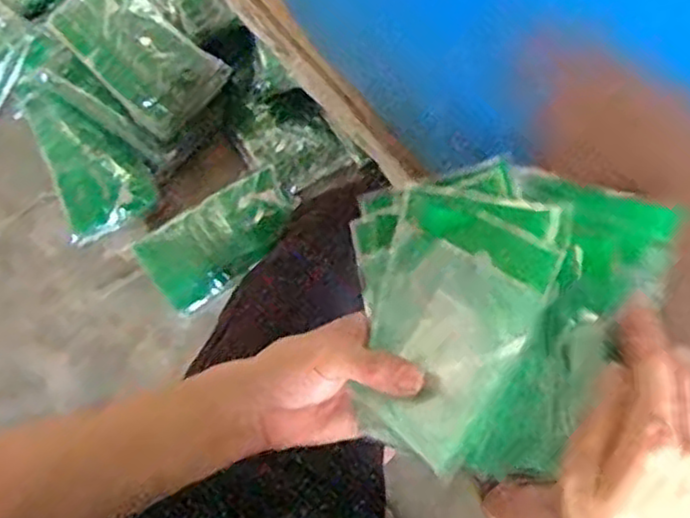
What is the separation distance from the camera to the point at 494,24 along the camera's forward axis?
511 millimetres

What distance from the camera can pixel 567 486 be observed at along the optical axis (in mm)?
359

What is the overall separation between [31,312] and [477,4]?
3.378 feet

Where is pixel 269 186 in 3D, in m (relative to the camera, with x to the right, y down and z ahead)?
(-0.116, -0.119, 1.185)

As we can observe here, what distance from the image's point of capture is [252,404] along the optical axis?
0.437 m

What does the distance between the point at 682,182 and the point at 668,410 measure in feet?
0.625

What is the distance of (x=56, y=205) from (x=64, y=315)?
18.6 centimetres

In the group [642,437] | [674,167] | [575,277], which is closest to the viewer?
[642,437]

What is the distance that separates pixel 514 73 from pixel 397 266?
6.76 inches

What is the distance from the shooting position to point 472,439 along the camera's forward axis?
1.246 feet

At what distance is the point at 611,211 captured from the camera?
1.425 ft

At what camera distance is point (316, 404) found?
0.449 metres

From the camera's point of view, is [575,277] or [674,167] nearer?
[575,277]

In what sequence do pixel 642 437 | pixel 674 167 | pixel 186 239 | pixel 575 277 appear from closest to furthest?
pixel 642 437 < pixel 575 277 < pixel 674 167 < pixel 186 239

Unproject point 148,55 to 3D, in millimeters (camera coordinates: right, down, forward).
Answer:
(-299, -319, 1152)

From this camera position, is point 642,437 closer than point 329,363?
Yes

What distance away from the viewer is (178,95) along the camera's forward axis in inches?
46.31

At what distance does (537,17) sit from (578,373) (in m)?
0.259

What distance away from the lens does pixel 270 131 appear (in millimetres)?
1211

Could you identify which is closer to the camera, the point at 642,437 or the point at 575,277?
the point at 642,437

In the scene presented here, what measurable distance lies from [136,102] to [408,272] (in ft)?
2.836

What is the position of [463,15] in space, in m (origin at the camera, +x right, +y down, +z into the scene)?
(0.088, -0.178, 0.514)

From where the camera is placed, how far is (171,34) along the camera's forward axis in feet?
3.779
